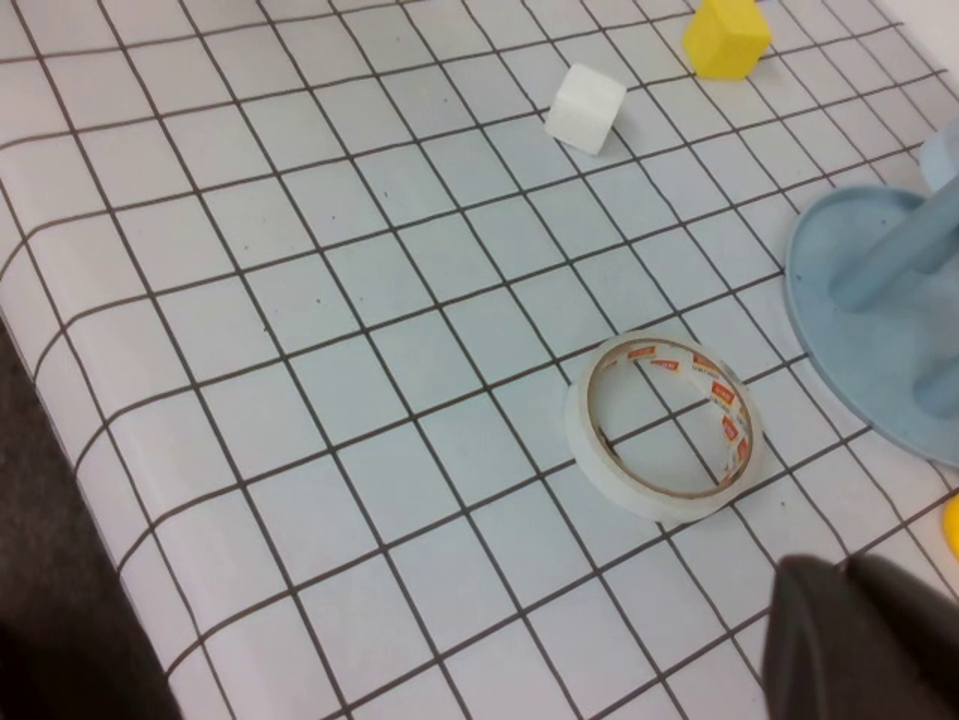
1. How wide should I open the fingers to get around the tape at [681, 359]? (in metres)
roughly 0.093 m
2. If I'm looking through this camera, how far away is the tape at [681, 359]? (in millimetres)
roughly 458 mm
